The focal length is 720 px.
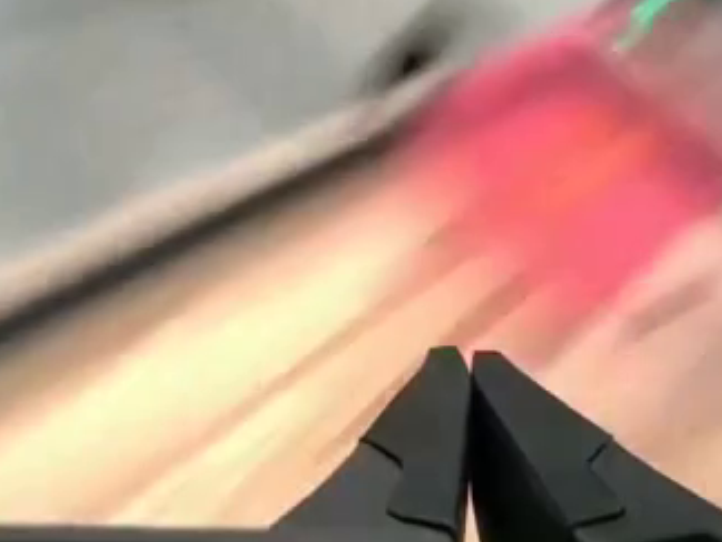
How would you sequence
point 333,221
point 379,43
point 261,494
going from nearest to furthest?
1. point 261,494
2. point 333,221
3. point 379,43

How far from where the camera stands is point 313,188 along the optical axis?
49.5cm

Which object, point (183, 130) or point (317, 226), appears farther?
point (183, 130)

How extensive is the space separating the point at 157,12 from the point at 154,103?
390mm

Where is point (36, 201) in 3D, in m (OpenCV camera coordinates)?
(-0.660, -0.142, 1.514)

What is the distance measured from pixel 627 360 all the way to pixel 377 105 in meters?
0.286

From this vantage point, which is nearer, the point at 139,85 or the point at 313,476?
the point at 313,476

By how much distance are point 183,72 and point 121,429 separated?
167.9 centimetres

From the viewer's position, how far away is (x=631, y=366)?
1.585ft

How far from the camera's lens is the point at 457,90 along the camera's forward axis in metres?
0.522

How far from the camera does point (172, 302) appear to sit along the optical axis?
0.420m

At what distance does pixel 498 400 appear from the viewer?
8.4 centimetres

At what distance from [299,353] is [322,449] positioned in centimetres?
6.0

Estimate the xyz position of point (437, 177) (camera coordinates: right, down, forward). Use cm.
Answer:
(5.9, -7.1, 54.6)

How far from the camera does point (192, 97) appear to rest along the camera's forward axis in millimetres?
1844

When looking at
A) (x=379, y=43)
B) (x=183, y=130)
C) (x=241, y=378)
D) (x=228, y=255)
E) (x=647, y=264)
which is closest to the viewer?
(x=241, y=378)

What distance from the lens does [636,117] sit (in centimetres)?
64.0

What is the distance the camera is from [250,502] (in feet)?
1.187

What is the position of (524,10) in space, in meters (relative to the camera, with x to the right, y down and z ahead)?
(0.613, -0.975, 2.648)

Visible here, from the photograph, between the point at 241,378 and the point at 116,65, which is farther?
the point at 116,65

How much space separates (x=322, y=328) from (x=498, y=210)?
183 mm

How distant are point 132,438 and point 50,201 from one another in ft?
4.233

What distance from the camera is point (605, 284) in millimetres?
523
